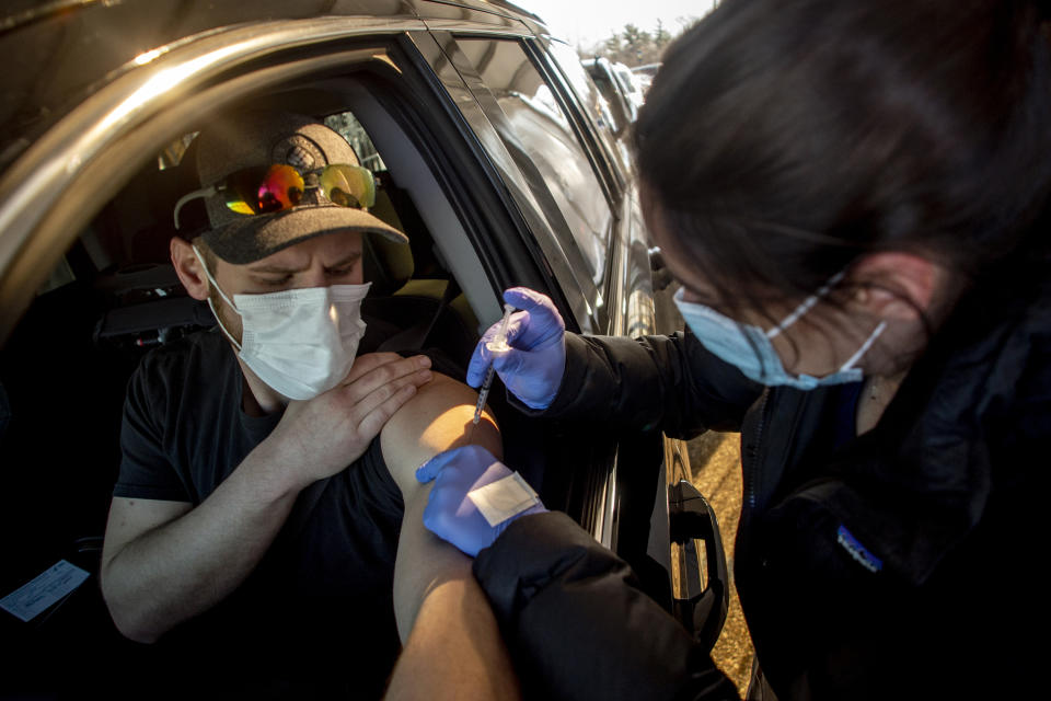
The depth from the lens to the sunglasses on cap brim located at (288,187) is 0.562 metres.
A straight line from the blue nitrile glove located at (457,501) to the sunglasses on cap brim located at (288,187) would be 0.309 metres long.
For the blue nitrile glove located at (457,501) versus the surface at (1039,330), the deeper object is the blue nitrile glove located at (457,501).
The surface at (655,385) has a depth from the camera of 0.644 metres.
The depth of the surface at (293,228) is 0.554 metres.
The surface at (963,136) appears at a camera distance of 0.324 metres.
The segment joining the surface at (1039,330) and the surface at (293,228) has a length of 0.530 metres.
